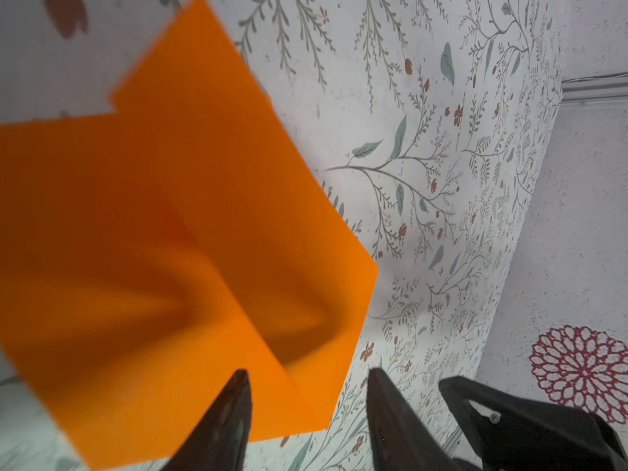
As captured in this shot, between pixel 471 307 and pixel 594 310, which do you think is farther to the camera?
pixel 594 310

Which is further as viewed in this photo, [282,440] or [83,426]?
[282,440]

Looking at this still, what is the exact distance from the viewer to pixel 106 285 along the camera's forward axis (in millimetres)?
81

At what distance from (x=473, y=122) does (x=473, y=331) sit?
0.382 meters

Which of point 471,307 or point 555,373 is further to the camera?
point 555,373

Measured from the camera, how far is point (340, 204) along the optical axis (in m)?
0.148

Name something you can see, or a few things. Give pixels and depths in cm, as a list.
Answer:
- plane (169, 244): 9.1 cm

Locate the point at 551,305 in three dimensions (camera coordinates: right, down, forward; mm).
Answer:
(527, 145, 590)

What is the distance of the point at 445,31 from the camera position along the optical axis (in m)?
0.183

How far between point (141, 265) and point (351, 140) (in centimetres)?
11.1

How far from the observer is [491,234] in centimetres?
41.0

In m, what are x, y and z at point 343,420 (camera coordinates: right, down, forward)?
(0.024, 0.140, 0.214)

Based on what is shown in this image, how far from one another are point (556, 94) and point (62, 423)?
2.449 feet

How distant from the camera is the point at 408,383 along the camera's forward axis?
0.302 meters

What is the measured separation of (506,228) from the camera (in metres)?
0.480

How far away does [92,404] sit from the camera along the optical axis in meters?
0.086

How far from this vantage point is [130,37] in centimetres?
7.2

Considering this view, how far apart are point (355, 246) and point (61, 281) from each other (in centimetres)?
13.2
